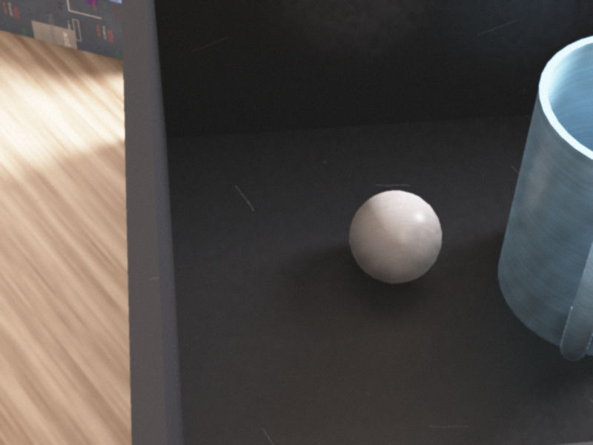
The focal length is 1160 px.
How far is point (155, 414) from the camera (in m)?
0.27
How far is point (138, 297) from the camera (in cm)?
29.0
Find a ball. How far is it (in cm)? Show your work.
Pixel: (395, 236)
Edge pixels: (363, 204), (428, 269)
Apparent size = √((428 − 363)² + (269 − 204)²) = 92 px
True size ≈ 3.9 cm
Distance from the camera = focal length × true size ÷ apparent size = 1160 × 3.9 ÷ 92 = 49.2 cm
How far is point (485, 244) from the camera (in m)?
0.53
